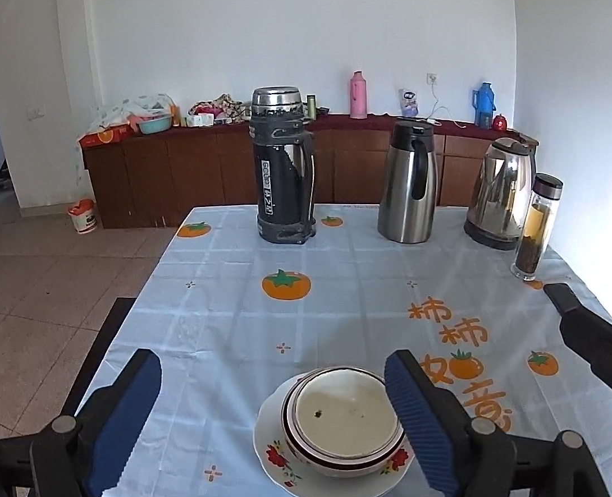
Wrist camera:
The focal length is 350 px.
The dark thermos at (283, 166) appears at a camera distance of sixty-eight centimetres.
Taking depth into account, the shiny kettle at (502, 194) and the desk at (324, 318) are fifty-two centimetres apart.
Measured point to point, the steel carafe at (409, 183) and the dark thermos at (283, 166) are twenty-seven centimetres apart.
The flowered plate at (332, 489) has a depth from the camera of twenty-eight centimetres.
